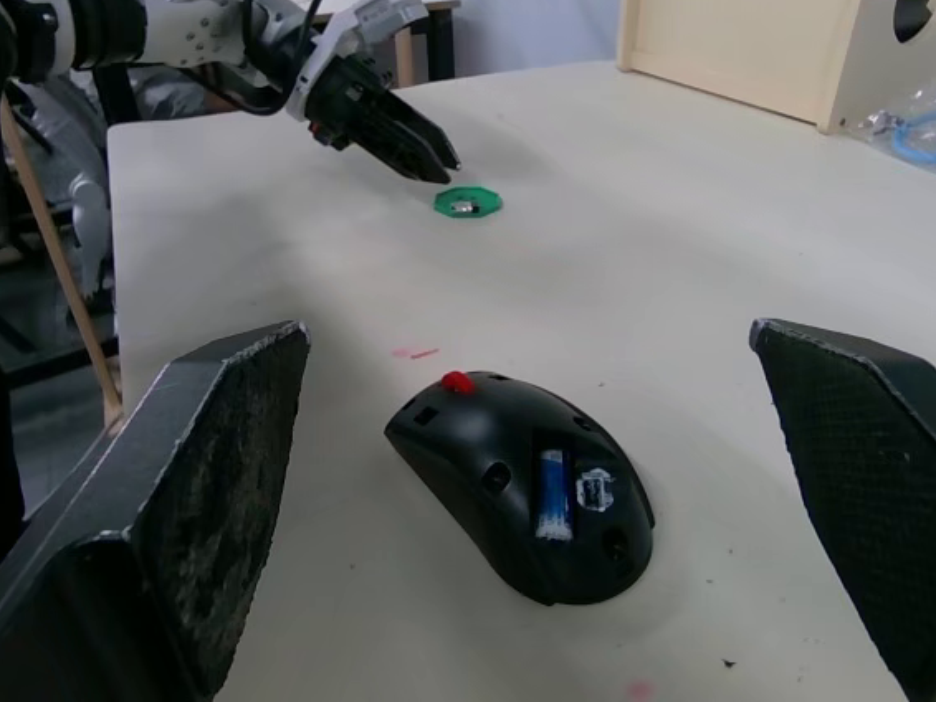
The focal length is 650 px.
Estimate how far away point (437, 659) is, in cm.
18.6
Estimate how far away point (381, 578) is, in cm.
21.1
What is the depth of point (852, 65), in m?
0.568
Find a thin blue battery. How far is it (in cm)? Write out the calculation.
Position in the image: (553, 494)
Endpoints: (554, 450), (554, 539)
Apparent size = 539 - 450 = 89 px
Actual size: about 3.0 cm
Depth = focal length * actual size / apparent size = 650 * 3.0 / 89 = 21.9 cm
